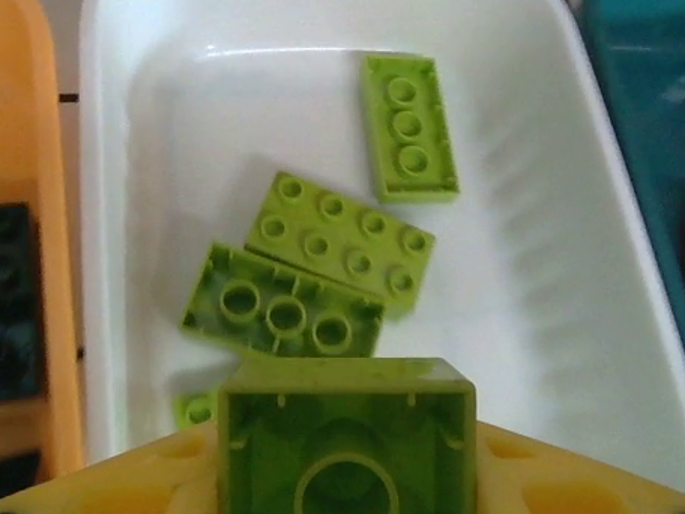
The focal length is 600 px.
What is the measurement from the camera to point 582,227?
20.5cm

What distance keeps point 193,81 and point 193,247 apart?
0.224ft

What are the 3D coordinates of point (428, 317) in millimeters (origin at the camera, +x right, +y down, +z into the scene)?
(33, 23, 230)

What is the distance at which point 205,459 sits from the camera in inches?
3.06

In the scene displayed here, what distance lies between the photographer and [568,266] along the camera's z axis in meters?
0.213

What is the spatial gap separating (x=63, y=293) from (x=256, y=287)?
6.8 cm

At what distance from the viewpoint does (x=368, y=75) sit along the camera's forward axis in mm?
240

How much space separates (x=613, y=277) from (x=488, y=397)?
0.065m

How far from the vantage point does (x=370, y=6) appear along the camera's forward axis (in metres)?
0.233

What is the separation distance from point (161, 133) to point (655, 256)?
0.576 feet

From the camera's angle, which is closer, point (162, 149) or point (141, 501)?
point (141, 501)

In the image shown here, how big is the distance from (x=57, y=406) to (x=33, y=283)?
6.6 centimetres

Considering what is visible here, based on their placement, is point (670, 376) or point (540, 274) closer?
point (670, 376)

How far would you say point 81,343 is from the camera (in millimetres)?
147

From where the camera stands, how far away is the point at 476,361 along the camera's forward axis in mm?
229

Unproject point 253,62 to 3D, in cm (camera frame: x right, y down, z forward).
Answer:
(-3.7, -8.0, 24.2)

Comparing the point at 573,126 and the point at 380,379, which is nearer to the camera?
the point at 380,379

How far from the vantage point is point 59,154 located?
154 millimetres

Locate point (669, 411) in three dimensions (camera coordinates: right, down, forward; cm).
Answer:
(9.5, 4.5, 17.6)

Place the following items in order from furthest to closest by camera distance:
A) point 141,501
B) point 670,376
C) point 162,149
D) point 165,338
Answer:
point 162,149 > point 165,338 > point 670,376 > point 141,501

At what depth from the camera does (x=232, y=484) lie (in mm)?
74

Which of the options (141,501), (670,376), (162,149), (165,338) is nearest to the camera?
(141,501)

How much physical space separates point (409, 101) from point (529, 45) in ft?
0.167
